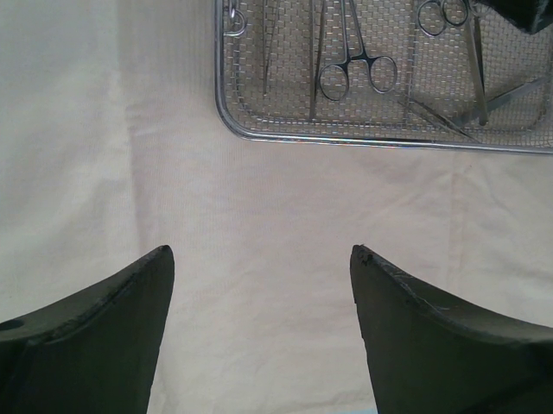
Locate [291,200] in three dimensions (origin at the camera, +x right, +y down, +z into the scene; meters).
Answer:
(0.013, -0.005, 0.318)

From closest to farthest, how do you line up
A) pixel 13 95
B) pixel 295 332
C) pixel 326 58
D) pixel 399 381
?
pixel 399 381 → pixel 13 95 → pixel 326 58 → pixel 295 332

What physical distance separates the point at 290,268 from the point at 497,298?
22.5 centimetres

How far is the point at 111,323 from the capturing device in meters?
0.088

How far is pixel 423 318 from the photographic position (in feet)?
0.266

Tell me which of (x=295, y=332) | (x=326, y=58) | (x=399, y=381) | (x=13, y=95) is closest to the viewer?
(x=399, y=381)

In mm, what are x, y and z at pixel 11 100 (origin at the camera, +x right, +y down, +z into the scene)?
(-189, -76, 257)

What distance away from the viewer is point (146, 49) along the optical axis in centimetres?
27.4

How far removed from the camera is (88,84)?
0.267 meters

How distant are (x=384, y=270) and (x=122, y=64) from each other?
25.0cm

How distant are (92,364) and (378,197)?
0.964 ft

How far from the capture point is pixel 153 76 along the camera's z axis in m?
0.278

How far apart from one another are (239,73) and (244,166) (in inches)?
2.86

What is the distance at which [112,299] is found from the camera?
0.293 ft

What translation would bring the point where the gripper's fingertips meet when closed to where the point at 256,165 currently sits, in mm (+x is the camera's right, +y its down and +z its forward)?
(-11, -53, 157)

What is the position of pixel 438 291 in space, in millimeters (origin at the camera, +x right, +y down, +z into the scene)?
(41, 21, 95)

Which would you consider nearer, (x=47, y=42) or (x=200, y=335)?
(x=47, y=42)

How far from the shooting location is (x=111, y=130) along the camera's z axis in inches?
10.83

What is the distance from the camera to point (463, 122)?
34.8cm

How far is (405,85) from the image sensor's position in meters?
0.329

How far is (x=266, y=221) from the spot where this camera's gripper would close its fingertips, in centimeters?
16.6

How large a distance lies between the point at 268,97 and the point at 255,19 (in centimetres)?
6.0

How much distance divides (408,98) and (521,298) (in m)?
0.245

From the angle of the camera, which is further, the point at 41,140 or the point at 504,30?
the point at 504,30

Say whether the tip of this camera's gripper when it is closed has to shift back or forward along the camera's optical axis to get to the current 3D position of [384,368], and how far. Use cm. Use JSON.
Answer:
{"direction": "back", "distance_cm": 4.1}

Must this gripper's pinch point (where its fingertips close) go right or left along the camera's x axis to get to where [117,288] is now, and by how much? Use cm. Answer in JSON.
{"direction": "left", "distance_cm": 3.6}
